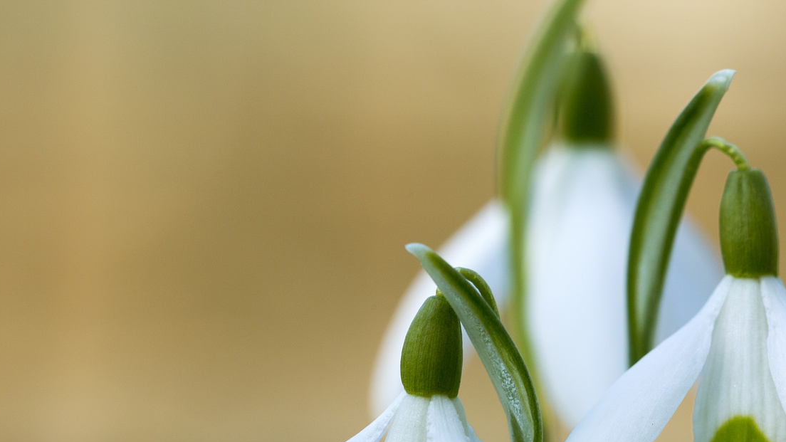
**Tell which is farther away: the narrow green leaf located at (664, 210) or the spot at pixel (515, 186). Answer in a sentence.**
The spot at pixel (515, 186) is further away.

**Which is the more distant of the spot at pixel (743, 275) and the spot at pixel (562, 366)? Tell me briefly.**
Looks like the spot at pixel (562, 366).

**Work out how far the drooping flower head located at (748, 416) is from the camera's viewpoint. Tell me briefly.**
9.8 cm or so.

**How far is the spot at pixel (536, 324) from where the picture was taken? Answer in a sentence.**
It's about 14.6 cm away.

**How far is it from the drooping flower head located at (748, 416) over to the narrow green leaf located at (664, 210)? Tell me briefly.**
Best guess: 2.0 cm.

